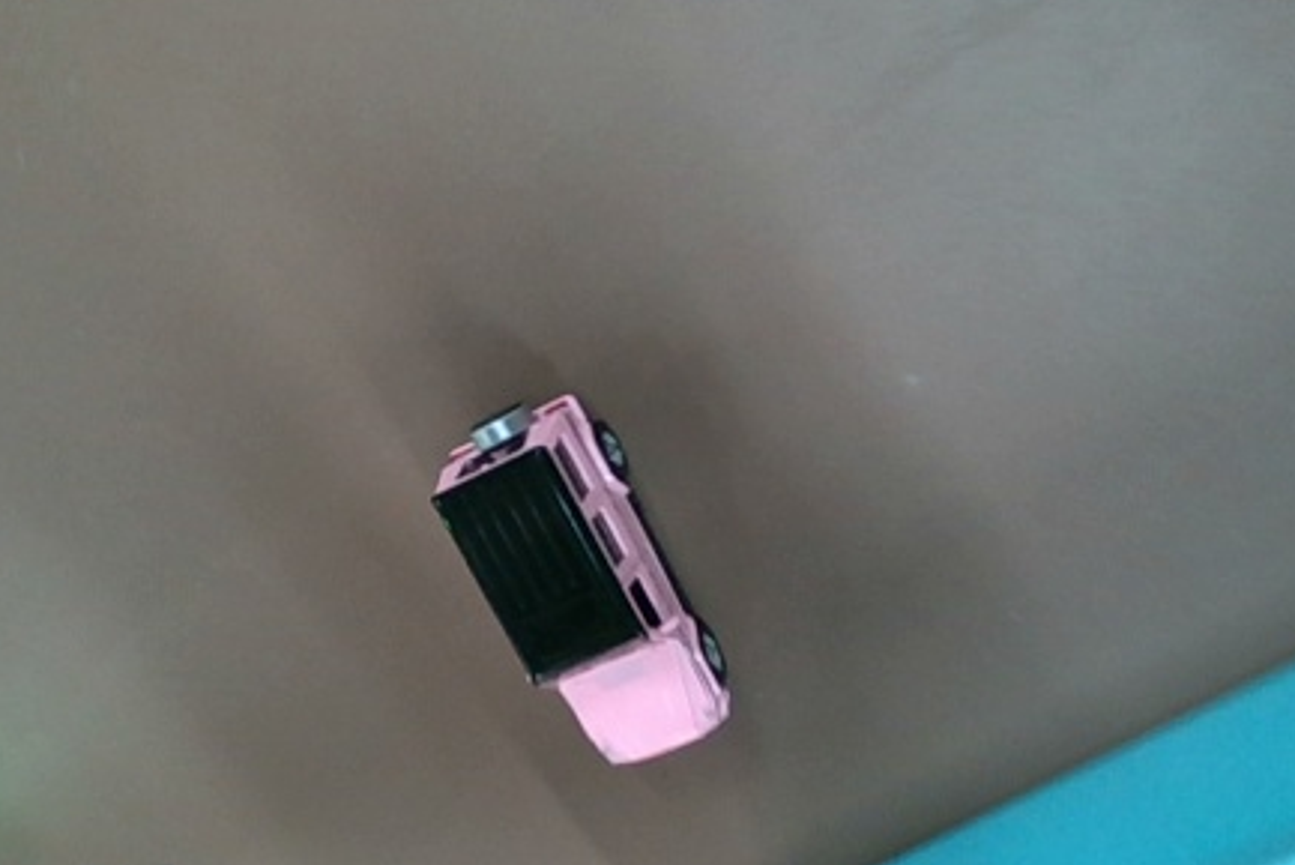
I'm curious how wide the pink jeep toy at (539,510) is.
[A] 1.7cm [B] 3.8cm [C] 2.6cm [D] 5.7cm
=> D
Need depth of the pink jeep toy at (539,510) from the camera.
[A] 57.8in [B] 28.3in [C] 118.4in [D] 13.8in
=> D
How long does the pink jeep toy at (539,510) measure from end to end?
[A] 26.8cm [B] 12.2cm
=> B
